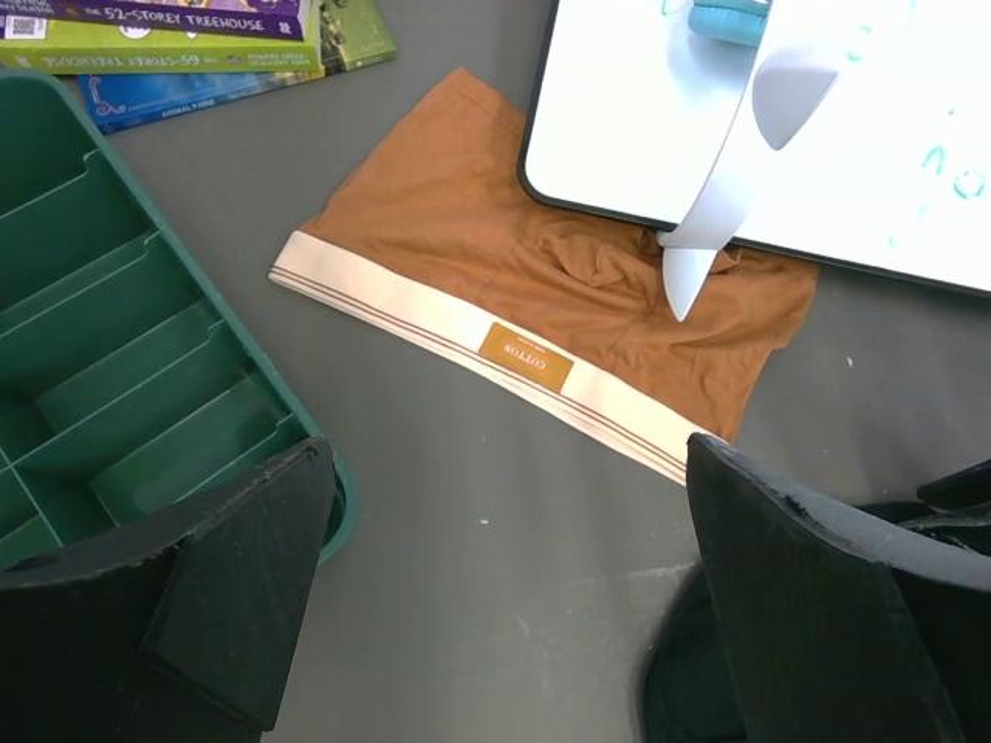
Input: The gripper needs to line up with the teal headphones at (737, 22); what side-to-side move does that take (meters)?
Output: 0.129 right
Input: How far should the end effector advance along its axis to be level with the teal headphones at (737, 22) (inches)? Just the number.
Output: 11.4
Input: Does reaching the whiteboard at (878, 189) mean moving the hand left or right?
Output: right
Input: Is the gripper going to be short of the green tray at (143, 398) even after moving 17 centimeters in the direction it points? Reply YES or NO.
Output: NO
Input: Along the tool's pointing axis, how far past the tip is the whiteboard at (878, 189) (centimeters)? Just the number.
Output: 26.6
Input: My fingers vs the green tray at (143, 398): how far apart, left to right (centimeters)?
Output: 18.5 left
